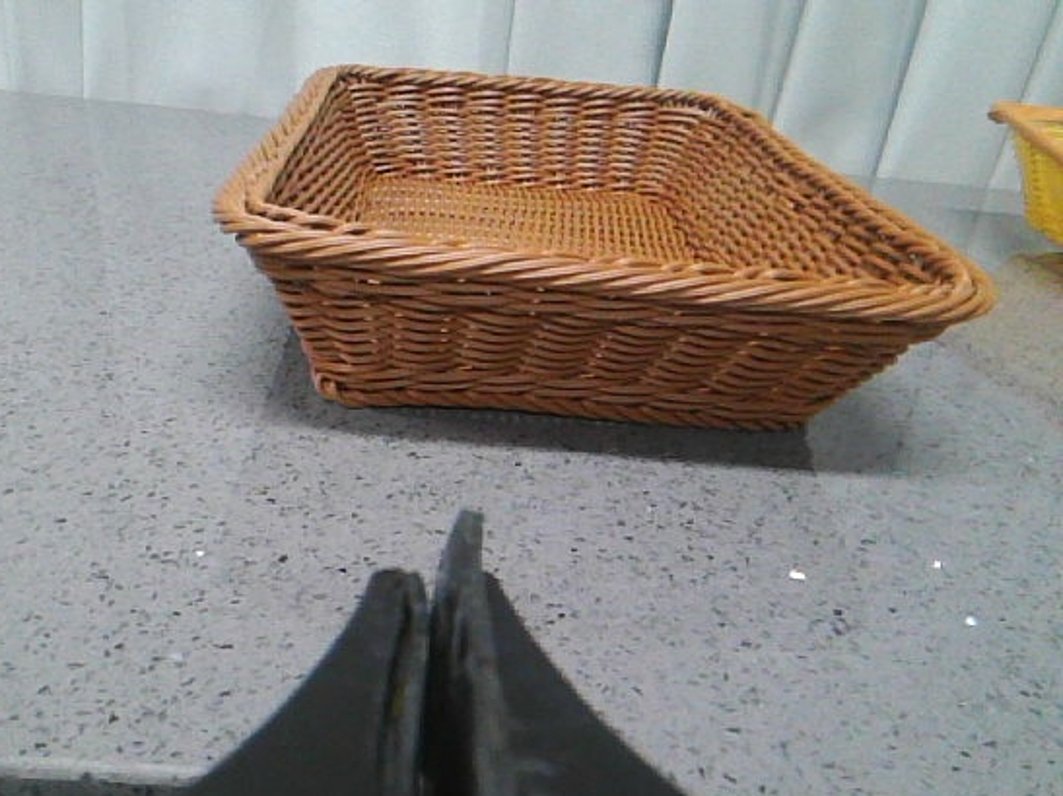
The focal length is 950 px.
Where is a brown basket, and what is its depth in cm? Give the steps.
Position in the image: (560, 296)
Endpoints: (222, 227), (979, 271)
Size in pixels = √((979 - 222)² + (271 - 227)²) = 758 px
Real size ≈ 23.6 cm
Depth = focal length × real size / size in pixels = 950 × 23.6 / 758 = 29.6 cm
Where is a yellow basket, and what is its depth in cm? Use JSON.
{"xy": [1030, 134], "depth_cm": 56.4}
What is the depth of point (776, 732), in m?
0.209
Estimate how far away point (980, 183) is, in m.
0.784
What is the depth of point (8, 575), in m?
0.232
